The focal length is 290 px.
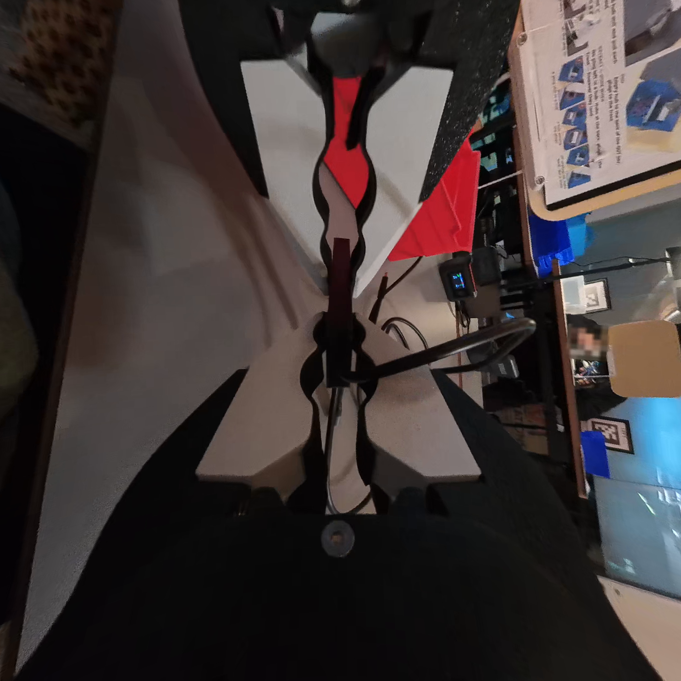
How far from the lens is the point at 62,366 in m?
0.132

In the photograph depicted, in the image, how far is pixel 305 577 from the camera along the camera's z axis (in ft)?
0.149

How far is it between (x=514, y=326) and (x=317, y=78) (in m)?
0.103

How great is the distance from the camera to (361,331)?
118mm

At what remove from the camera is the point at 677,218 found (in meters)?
2.819

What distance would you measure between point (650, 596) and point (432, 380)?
14.622ft

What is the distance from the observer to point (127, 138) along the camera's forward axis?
16.0 centimetres

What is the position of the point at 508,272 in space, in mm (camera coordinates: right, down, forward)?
(1148, -467, 1952)

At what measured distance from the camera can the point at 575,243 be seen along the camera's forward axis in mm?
1939

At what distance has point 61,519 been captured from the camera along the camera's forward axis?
0.127 meters

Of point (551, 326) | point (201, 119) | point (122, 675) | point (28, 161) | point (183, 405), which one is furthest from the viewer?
point (551, 326)

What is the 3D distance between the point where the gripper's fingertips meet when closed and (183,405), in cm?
10.9

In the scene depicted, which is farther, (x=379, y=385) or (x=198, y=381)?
(x=198, y=381)

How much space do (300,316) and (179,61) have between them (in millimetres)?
188

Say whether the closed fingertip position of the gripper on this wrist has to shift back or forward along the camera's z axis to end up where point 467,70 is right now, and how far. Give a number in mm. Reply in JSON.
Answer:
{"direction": "back", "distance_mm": 67}

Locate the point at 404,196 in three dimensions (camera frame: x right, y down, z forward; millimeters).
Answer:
(26, -57, 114)

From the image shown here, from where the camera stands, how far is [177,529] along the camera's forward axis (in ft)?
0.181

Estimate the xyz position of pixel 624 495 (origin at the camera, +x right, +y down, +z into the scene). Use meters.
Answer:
(2.814, 1.538, 2.831)

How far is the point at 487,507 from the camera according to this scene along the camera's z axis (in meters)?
0.058

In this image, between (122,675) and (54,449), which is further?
(54,449)

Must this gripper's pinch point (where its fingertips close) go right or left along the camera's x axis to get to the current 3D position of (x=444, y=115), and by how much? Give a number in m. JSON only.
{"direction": "right", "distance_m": 0.034}

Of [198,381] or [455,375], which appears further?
[455,375]

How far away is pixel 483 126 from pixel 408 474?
40.40 inches

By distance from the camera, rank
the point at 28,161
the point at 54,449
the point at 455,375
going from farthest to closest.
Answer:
the point at 455,375 → the point at 28,161 → the point at 54,449

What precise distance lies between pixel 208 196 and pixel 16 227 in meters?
0.139

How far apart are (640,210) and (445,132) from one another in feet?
14.532

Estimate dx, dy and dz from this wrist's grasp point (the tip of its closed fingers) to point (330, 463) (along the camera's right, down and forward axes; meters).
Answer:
(-0.009, 0.124, 0.105)
